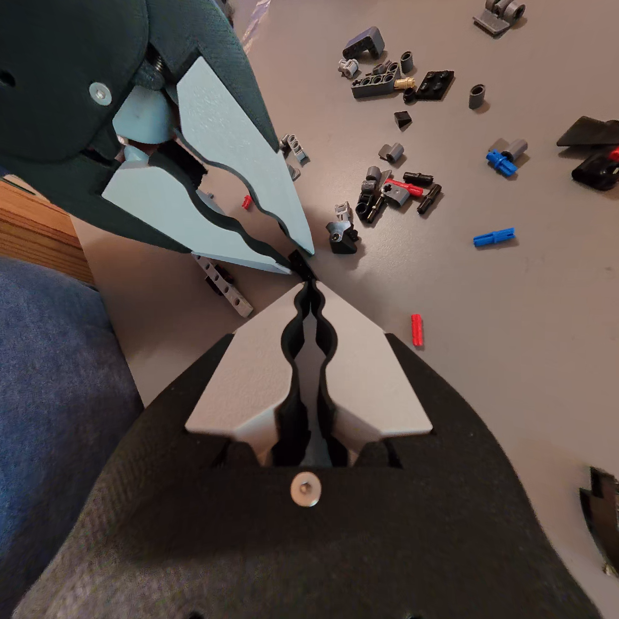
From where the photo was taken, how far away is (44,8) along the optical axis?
0.072 metres

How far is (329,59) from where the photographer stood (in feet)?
0.691

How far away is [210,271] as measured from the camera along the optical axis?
0.663ft

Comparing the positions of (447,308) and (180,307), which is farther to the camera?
(180,307)

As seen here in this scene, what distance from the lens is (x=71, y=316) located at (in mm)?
224

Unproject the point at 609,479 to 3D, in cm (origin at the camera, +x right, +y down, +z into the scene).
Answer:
(9.8, 5.6, 8.5)

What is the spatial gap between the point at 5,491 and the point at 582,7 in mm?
389

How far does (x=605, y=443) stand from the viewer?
9.3cm

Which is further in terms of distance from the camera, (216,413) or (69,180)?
(69,180)

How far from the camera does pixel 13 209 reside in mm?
545

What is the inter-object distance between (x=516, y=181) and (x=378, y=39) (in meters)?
0.143

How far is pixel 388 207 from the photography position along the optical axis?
0.508ft

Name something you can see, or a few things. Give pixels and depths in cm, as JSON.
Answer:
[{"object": "black plate", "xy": [435, 85], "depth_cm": 15.4}, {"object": "blue pin", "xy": [494, 237], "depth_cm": 12.1}, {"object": "red pin", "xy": [417, 329], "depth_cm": 12.7}]

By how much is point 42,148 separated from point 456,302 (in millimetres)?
175

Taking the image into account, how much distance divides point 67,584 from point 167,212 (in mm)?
118

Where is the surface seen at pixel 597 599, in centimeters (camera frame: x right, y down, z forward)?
(9.4, 9.5, 8.5)

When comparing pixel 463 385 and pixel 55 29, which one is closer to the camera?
pixel 55 29

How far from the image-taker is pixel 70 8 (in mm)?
74
